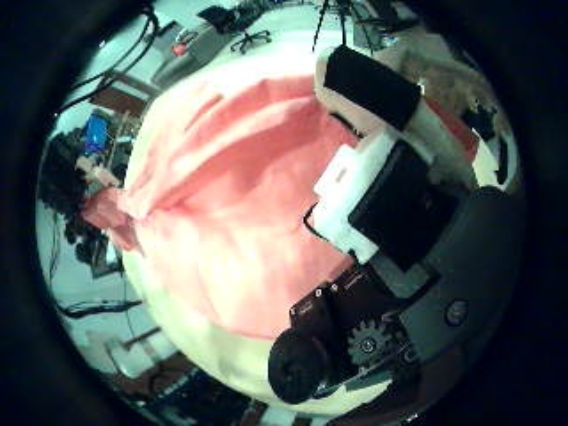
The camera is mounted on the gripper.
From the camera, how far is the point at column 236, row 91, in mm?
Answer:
About 135 millimeters.
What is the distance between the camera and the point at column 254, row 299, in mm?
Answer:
About 124 millimeters.
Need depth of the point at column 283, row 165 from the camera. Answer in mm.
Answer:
About 121 millimeters.
